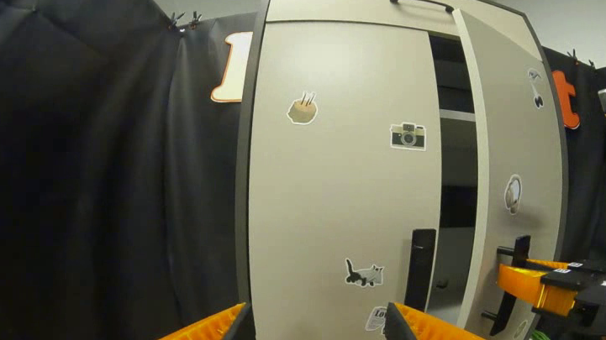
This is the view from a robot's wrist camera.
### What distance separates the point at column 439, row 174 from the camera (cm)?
That's 31.4 centimetres.

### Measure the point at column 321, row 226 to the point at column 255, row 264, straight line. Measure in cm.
My estimate is 10.2 centimetres.

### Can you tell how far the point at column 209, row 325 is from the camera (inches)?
Around 4.1 inches.

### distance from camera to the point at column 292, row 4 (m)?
About 0.344 metres.

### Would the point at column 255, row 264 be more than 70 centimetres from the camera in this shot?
no

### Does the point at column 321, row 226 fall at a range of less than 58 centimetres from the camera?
yes

